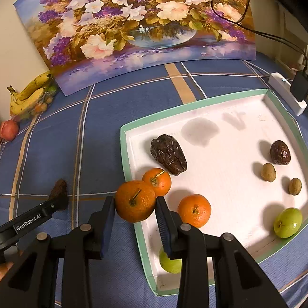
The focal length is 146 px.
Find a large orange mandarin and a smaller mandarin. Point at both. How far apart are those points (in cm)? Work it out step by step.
Large orange mandarin: at (135, 200), depth ≈ 11.2 cm
Smaller mandarin: at (157, 181), depth ≈ 16.2 cm
Offset across the image ≈ 2.7 cm
Depth offset = 16.2 - 11.2 = 5.0 cm
Distance = sqrt(offset across the image^2 + depth offset^2) = sqrt(2.7^2 + 5.0^2) = 5.7 cm
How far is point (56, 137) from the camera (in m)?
0.30
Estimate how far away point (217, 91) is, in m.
0.22
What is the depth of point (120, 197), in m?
0.12
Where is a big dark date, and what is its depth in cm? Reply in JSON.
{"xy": [168, 155], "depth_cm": 17.3}
